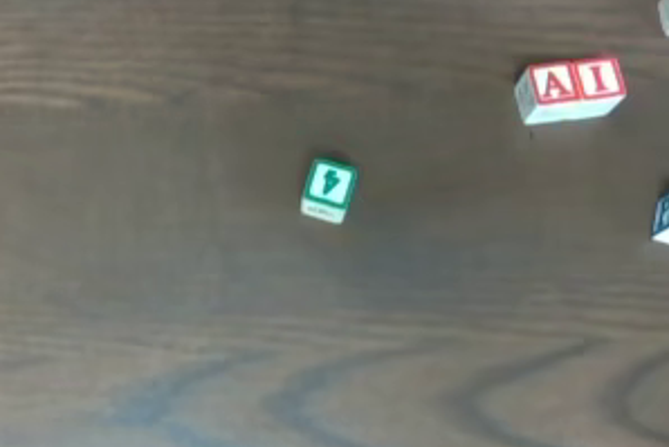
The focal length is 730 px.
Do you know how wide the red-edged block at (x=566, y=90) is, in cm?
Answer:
Approx. 3.9 cm
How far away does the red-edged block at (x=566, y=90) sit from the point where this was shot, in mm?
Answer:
Approx. 480 mm
